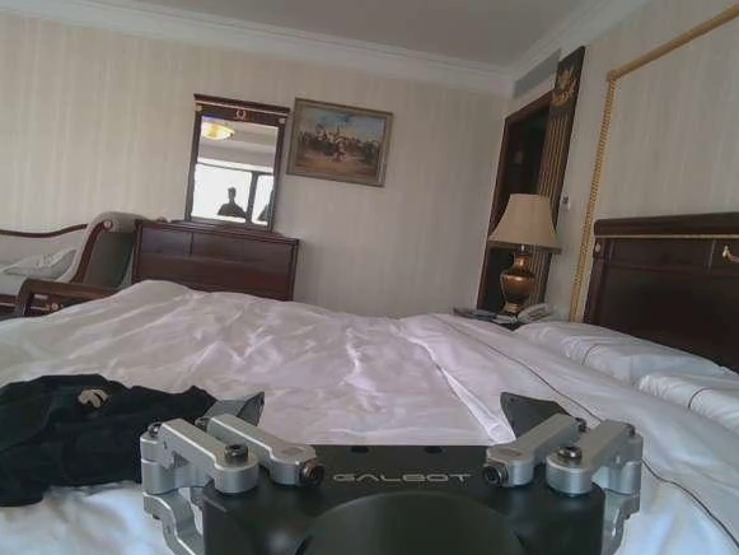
From where this photo was taken, how far away is point x=55, y=93?
A. 6.9 feet
B. 12.2 feet
C. 3.9 feet
D. 2.2 feet
B. 12.2 feet
From where the camera stands, is point x=630, y=256 or the rumpled dark mound at pixel x=74, y=430 closer?
A. point x=630, y=256
B. the rumpled dark mound at pixel x=74, y=430
B. the rumpled dark mound at pixel x=74, y=430
quick check: point x=706, y=365 or point x=510, y=51 closer to cam?
A. point x=706, y=365
B. point x=510, y=51
A. point x=706, y=365
distance from camera to point x=393, y=107?
A. 20.8 feet
B. 8.5 feet
C. 13.3 feet
C. 13.3 feet
I need to know: is point x=183, y=105 over 17 feet from the camera?
A. Yes
B. No
B. No
is point x=308, y=51 closer than 18 feet to the camera
A. No
B. Yes
B. Yes
In three-dimensional space, how far apart are the rumpled dark mound at pixel x=74, y=430 and point x=308, y=51?
A. 4.4 feet
B. 12.7 feet
C. 2.6 feet
D. 7.5 feet
B. 12.7 feet
